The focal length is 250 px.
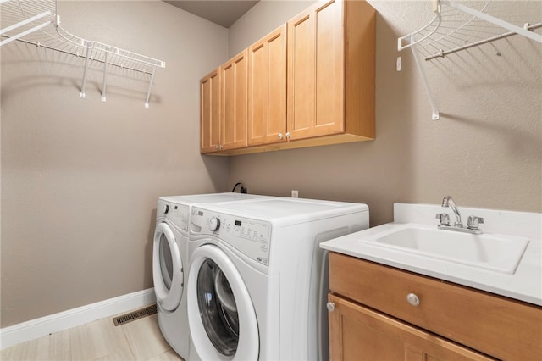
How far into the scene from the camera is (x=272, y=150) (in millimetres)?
2236

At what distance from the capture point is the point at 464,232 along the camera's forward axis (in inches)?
44.9

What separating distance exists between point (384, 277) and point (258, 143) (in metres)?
1.28

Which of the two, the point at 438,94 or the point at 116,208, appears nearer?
the point at 438,94

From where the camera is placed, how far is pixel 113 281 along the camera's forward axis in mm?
2146

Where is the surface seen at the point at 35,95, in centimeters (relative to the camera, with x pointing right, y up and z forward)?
(-170, 61, 182)

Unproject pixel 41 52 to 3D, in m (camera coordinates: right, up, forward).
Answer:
(-1.68, 0.93, 1.85)

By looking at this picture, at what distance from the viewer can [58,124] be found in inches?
74.9

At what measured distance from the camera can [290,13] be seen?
207 centimetres

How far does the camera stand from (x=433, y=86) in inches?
52.3

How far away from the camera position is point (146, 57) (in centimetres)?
209

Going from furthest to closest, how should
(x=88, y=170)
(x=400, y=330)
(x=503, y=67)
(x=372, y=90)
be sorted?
1. (x=88, y=170)
2. (x=372, y=90)
3. (x=503, y=67)
4. (x=400, y=330)

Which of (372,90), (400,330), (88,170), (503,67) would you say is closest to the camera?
(400,330)

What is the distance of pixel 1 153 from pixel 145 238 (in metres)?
1.15

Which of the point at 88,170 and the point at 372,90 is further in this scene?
the point at 88,170

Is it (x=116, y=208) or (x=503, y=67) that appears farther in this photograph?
(x=116, y=208)

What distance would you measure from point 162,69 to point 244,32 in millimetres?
919

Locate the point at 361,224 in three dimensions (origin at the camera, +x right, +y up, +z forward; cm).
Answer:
(51, -25, 142)

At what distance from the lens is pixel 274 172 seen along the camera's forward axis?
2.27 m

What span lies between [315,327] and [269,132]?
1.22m

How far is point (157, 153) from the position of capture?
2.36 m

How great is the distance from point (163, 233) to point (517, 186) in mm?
2028

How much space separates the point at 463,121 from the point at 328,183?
865 mm
